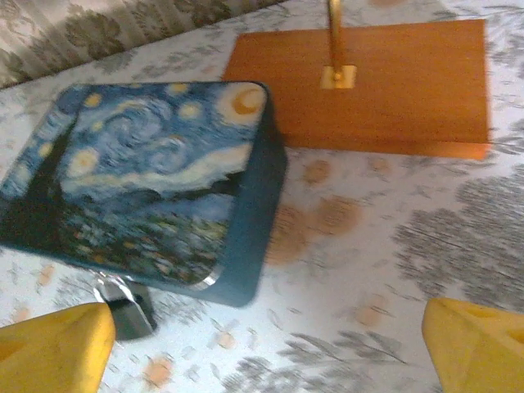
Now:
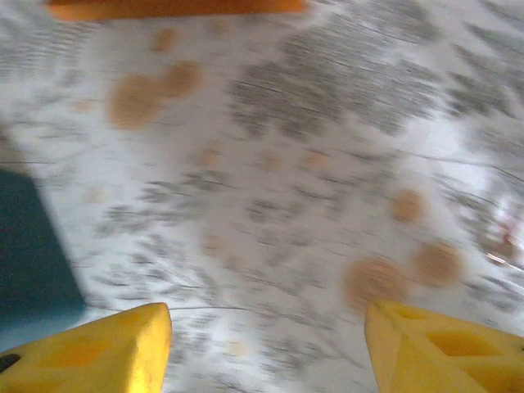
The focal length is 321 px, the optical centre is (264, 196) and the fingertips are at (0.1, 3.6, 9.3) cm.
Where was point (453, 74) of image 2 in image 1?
out of view
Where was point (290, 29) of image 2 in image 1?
[469, 178]
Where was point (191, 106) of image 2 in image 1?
[347, 248]
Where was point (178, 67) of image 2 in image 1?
[331, 202]
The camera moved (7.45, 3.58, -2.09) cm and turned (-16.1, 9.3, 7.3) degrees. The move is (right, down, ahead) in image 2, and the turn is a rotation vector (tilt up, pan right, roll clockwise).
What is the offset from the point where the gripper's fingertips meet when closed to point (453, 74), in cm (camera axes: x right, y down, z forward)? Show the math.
Match in image 1: out of view, so can't triangulate
Estimated depth ≈ 21.2 cm
Right of the camera ≈ 12.7 cm
Down from the camera ≈ -8.2 cm
From the fingertips = (right, down, depth) - fingertips = (12.7, -8.2, 21.2) - (0.1, 3.6, 9.3) = (12.6, -11.8, 11.9) cm
Between the fingers? no
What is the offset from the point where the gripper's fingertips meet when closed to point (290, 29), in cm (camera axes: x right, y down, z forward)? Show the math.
Match in image 1: (469, 178)
Lens distortion: small
Corrected for the turn = (469, 178) rotated by (16.1, -9.3, -7.3) degrees = (403, 66)
Shift in x = 403 - 290 = 113 px
Pixels from centre = 403 - 264 = 139 px
Depth = (focal length * move right - pixels from centre * move ahead) / shift = (321 * 7.45 - 139 * (-2.09)) / 113 = (2391.45 - (-290.51)) / 113 = 2681.96 / 113 = 23.7 cm
Right of the camera = (x - centre x) * depth / focal length = (290 - 264) * 23.7 / 321 = 1.9 cm
Down from the camera = (y - centre y) * depth / focal length = (29 - 196) * 23.7 / 321 = -12.3 cm
From the fingertips = (right, down, depth) - fingertips = (1.9, -12.3, 23.7) - (0.1, 3.6, 9.3) = (1.8, -15.9, 14.4) cm
Between the fingers? no
